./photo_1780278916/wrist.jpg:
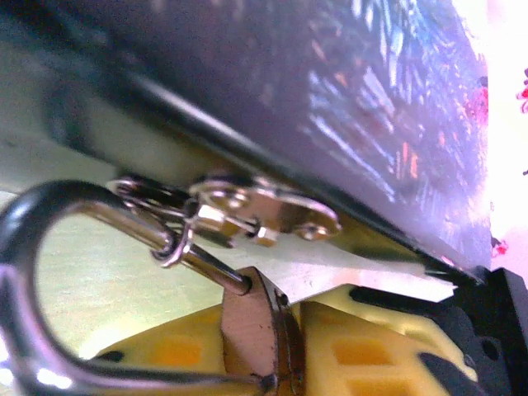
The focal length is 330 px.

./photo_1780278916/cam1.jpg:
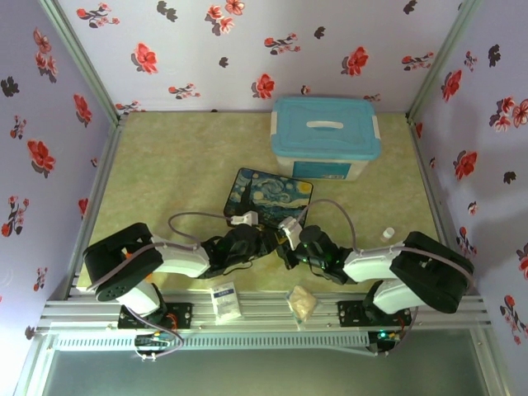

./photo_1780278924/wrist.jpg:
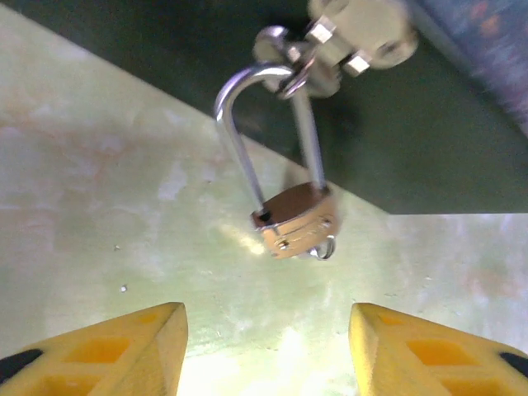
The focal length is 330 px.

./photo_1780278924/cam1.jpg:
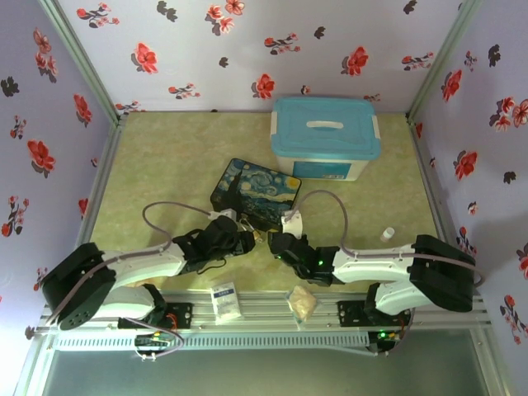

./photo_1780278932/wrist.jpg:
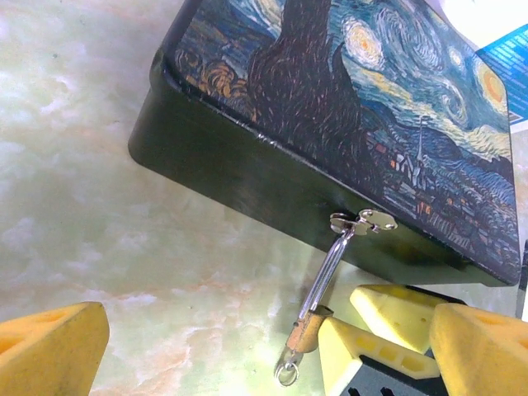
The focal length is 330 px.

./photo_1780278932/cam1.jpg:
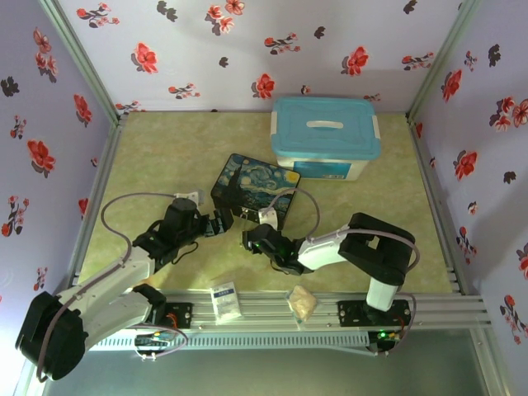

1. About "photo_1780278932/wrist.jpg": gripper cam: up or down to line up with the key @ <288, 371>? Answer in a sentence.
In the camera picture, the vertical way to aim at the key @ <288, 371> is down.
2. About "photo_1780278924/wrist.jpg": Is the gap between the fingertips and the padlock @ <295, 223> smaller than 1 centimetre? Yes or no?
no
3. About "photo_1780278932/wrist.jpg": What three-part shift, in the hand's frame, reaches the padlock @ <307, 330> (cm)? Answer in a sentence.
The hand-frame displacement from the fingertips to the padlock @ <307, 330> is 2.3 centimetres to the right, 8.9 centimetres down and 6.0 centimetres forward.
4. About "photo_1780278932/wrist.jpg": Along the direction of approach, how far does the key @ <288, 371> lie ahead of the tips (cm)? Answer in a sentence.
Along the gripper's pointing direction, the key @ <288, 371> lies ahead of the fingertips by 5.4 centimetres.
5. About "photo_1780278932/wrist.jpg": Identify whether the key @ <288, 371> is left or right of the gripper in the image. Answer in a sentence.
Relative to my fingers, the key @ <288, 371> is on my right.
